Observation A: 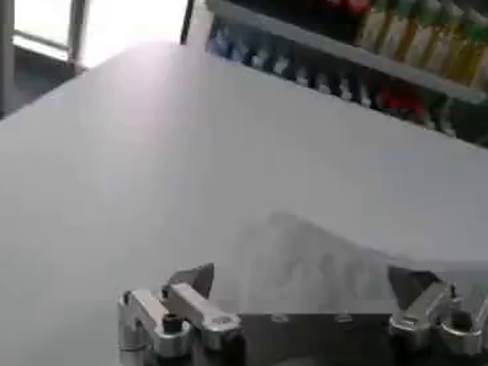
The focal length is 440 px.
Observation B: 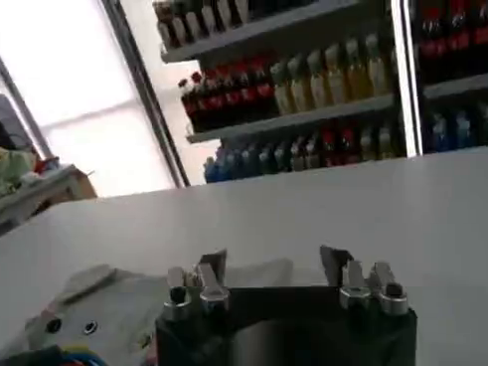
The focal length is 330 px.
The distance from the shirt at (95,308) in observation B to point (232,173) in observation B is 1156 mm.
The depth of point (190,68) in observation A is 541 mm.
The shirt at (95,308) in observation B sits 372 mm from the camera.
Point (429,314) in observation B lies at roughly 238 mm from the camera.
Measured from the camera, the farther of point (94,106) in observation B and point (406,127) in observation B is point (94,106) in observation B.
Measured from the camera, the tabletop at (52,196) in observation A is 282 mm away.
